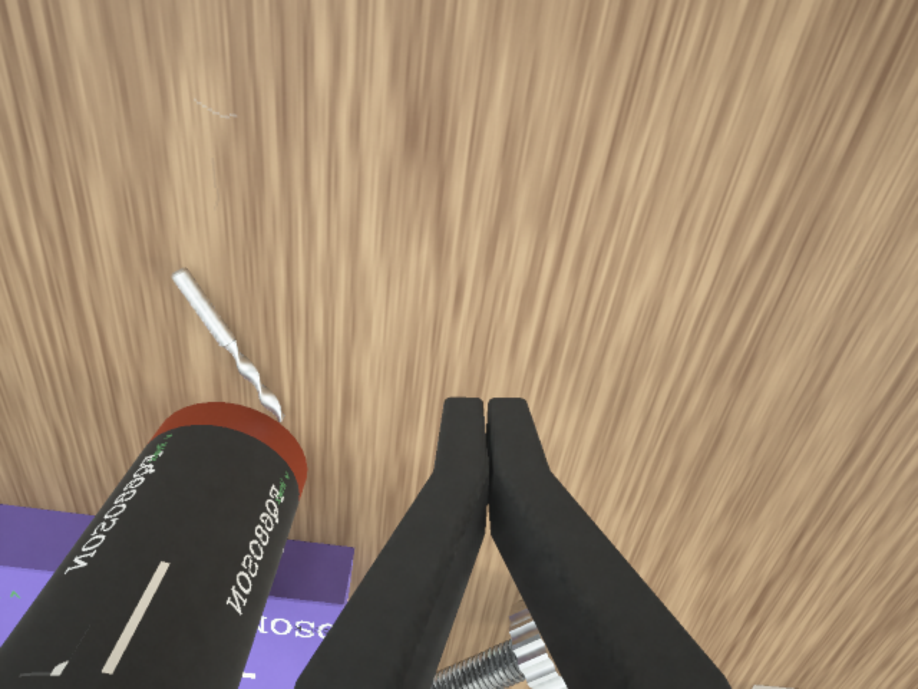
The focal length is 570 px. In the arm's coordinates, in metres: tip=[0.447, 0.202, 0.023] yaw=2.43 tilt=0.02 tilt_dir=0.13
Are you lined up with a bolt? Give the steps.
Bolt: at (504, 662)
Spot straight below the gripper: (475, 292)
Offset right in the picture ≈ 0.022 m
Offset up in the picture ≈ -0.187 m
Picture right, in the arm's axes = (cos(yaw), sin(yaw)) = (cos(2.43), sin(2.43)) = (-0.757, 0.653)
Picture up, in the arm's axes = (-sin(yaw), cos(yaw)) = (-0.653, -0.757)
Move = offset right · picture right + offset up · picture up = 0.022 · (-0.757, 0.653) + (-0.187) · (-0.653, -0.757) = (0.105, 0.156) m
Goal = tip + move = (0.447, 0.202) + (0.105, 0.156) = (0.552, 0.358) m
Length of the move = √(0.105² + 0.156²) = 0.188 m
Lined up (within 0.02 m)? 0.188 ≥ 0.02, so no
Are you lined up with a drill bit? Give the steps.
Drill bit: at (224, 336)
Spot straight below the gripper: (475, 292)
Offset right in the picture ≈ -0.093 m
Offset up in the picture ≈ -0.018 m
Picture right, in the arm's axes = (cos(yaw), sin(yaw)) = (cos(2.43), sin(2.43)) = (-0.757, 0.653)
Picture up, in the arm's axes = (-sin(yaw), cos(yaw)) = (-0.653, -0.757)
Move = offset right · picture right + offset up · picture up = -0.093 · (-0.757, 0.653) + (-0.018) · (-0.653, -0.757) = (0.082, -0.047) m
Goal = tip + move = (0.447, 0.202) + (0.082, -0.047) = (0.529, 0.155) m
Length of the move = √(0.082² + (-0.047)²) = 0.095 m
Lined up (within 0.02 m)? 0.095 ≥ 0.02, so no
